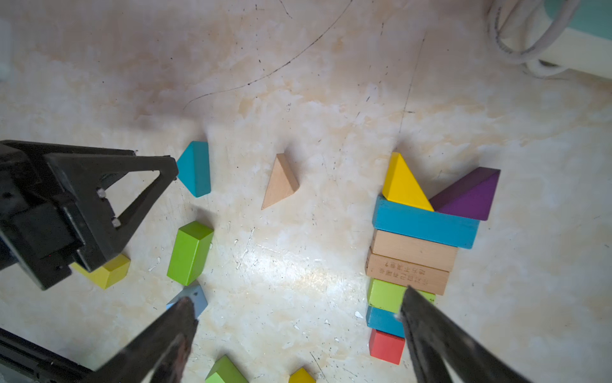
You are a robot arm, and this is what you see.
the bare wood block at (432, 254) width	2.3 cm.
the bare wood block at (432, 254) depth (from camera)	21.1 cm.
